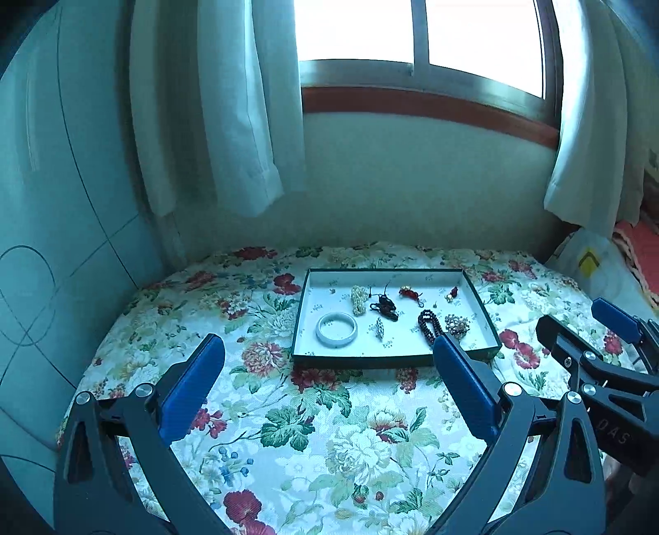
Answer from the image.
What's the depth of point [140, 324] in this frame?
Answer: ~42.4 cm
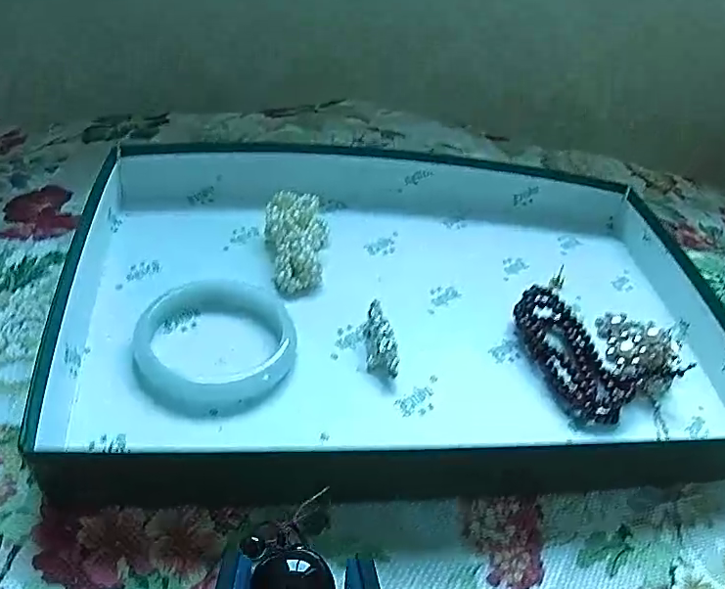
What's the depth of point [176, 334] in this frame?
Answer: ~25.6 cm
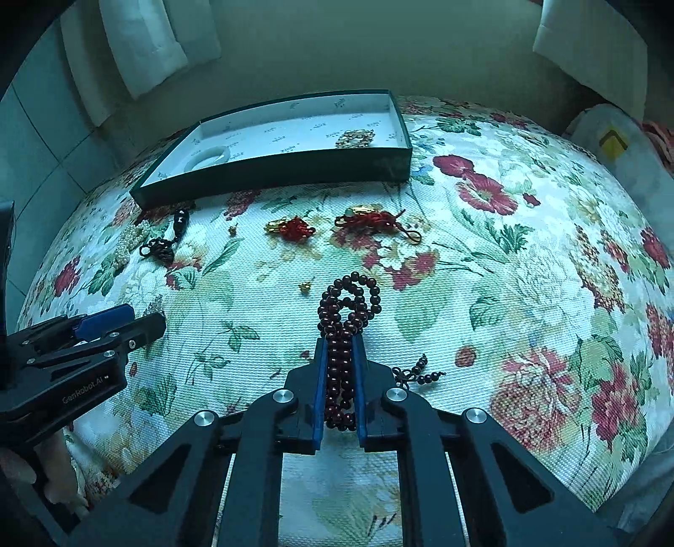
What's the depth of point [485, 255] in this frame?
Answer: ~16.6 cm
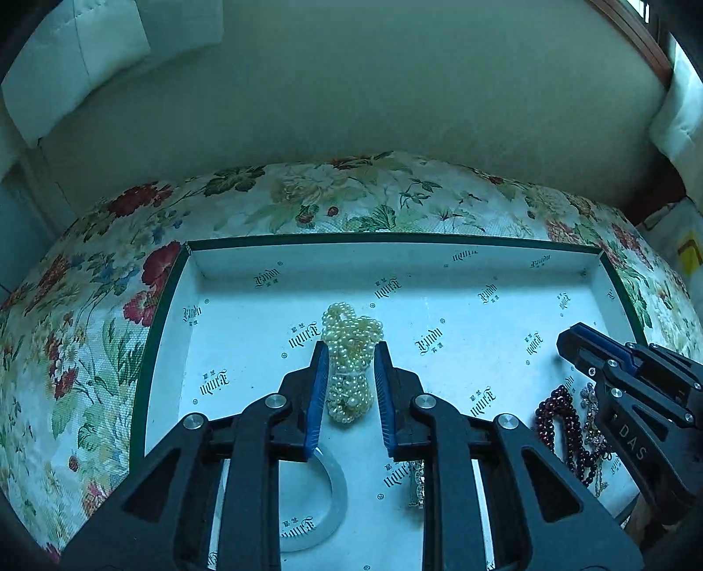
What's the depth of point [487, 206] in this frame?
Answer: ~23.5 cm
